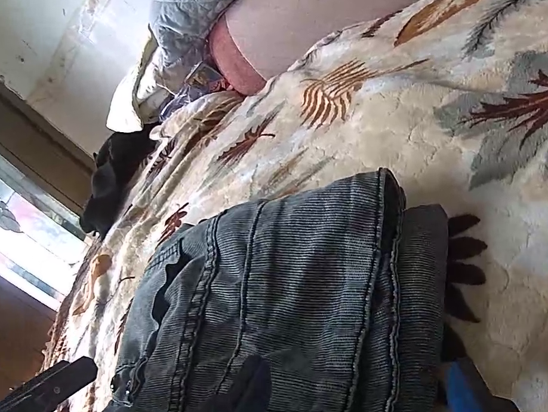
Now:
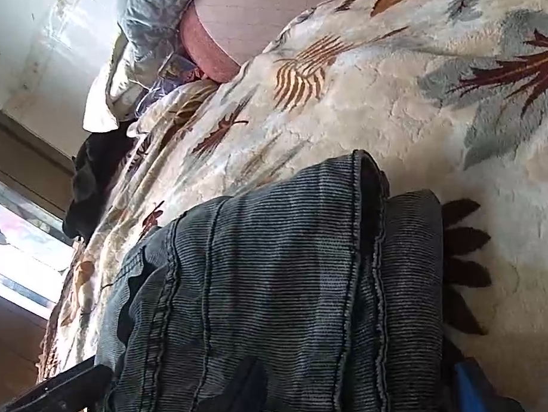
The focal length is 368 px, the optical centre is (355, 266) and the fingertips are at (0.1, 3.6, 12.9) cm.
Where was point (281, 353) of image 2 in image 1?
[308, 331]
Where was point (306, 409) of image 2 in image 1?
[329, 373]
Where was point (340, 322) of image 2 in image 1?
[361, 305]
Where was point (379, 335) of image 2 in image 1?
[393, 315]
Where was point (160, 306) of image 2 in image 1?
[199, 289]
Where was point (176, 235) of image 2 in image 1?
[218, 229]
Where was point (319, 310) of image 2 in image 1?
[344, 295]
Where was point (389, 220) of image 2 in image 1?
[405, 226]
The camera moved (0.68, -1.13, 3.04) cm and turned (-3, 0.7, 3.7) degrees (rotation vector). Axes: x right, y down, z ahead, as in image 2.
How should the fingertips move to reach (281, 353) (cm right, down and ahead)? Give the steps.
In image 1: (308, 331)
Lens distortion: small
Corrected for the turn = (308, 331) rotated by (3, -0.7, -3.7) degrees = (307, 314)
Disparity in y = 314 - 353 = -39 px
Pixels from centre = 314 - 266 = 48 px
Depth = (focal length · move down - pixels from centre · move ahead) / disparity = (368 · (-1.13) - 48 · 3.04) / (-39) = (-415.84 - 145.92) / (-39) = -561.76 / (-39) = 14.4 cm
Right of the camera = (x - centre x) · depth / focal length = (281 - 355) · 14.4 / 368 = -2.9 cm
Down from the camera = (y - centre y) · depth / focal length = (353 - 266) · 14.4 / 368 = 3.4 cm
From the fingertips = (right, down, depth) - fingertips = (-2.9, 3.4, 14.4) - (0.1, 3.6, 12.9) = (-3.0, -0.2, 1.5) cm
Would the fingertips close on that exact spot? maybe
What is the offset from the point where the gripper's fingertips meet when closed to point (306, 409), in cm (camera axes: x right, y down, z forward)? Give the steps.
In image 1: (329, 373)
Lens distortion: small
Corrected for the turn = (329, 373) rotated by (3, -0.7, -3.7) degrees = (331, 354)
Disparity in y = 354 - 409 = -55 px
Pixels from centre = 354 - 266 = 88 px
Depth = (focal length · move down - pixels from centre · move ahead) / disparity = (368 · (-1.13) - 88 · 3.04) / (-55) = (-415.84 - 267.52) / (-55) = -683.36 / (-55) = 12.4 cm
Right of the camera ≈ -1.8 cm
Down from the camera ≈ 5.1 cm
From the fingertips = (right, down, depth) - fingertips = (-1.8, 5.1, 12.4) - (0.1, 3.6, 12.9) = (-1.9, 1.5, -0.5) cm
Would the fingertips close on that exact spot? maybe
